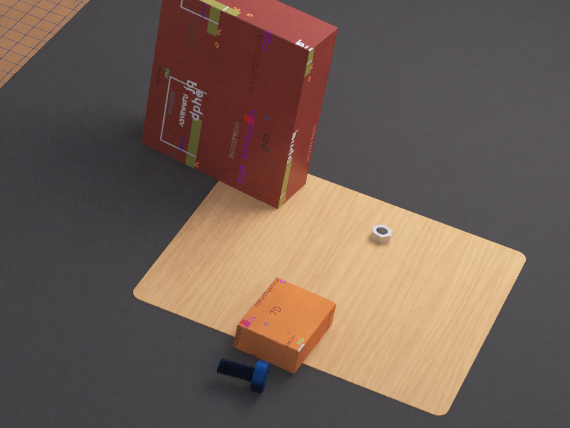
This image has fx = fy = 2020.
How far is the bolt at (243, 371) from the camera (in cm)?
190.1
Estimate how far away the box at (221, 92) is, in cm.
212.6
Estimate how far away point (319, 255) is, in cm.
206.3
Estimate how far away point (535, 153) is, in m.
2.276
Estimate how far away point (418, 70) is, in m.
2.374
